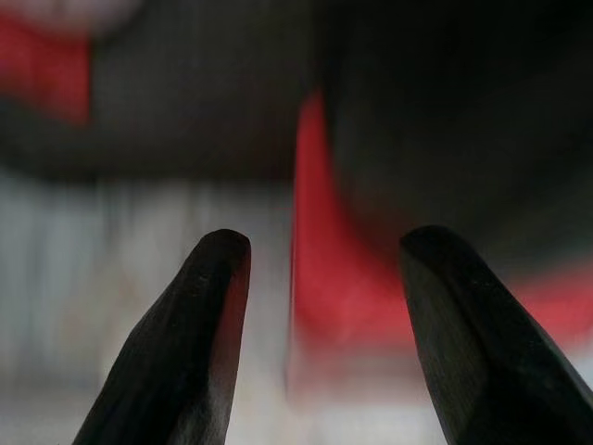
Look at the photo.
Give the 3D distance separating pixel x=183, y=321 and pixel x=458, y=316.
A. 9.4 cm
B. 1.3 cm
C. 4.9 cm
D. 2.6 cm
C
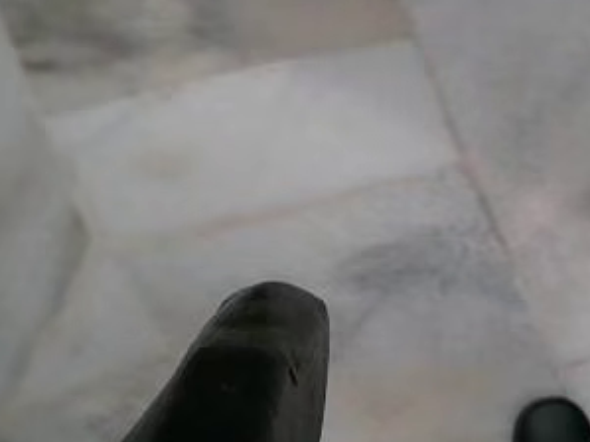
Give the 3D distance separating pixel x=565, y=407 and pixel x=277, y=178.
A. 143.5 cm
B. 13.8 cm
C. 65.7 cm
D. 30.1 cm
D
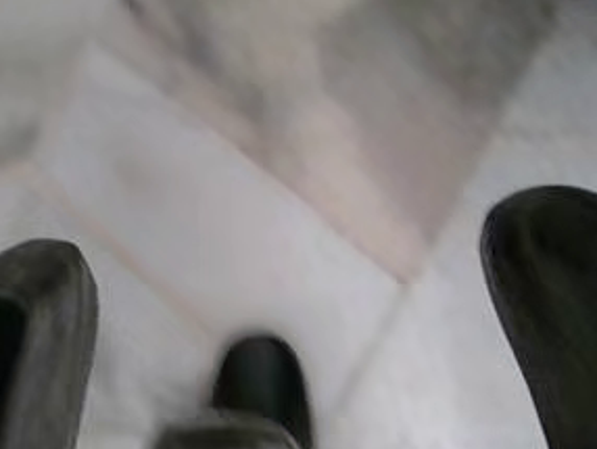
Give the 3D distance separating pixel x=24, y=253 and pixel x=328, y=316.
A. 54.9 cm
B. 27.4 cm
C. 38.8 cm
A
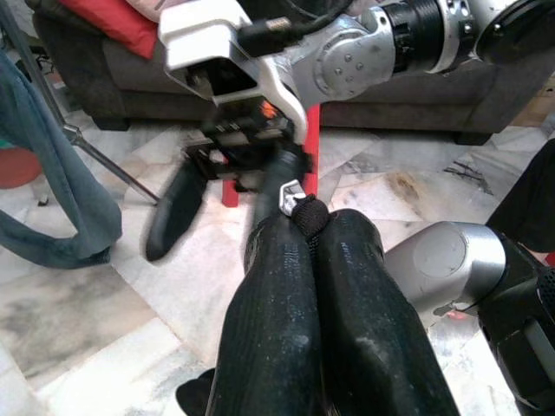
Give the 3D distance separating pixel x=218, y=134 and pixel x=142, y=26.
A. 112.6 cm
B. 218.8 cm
A
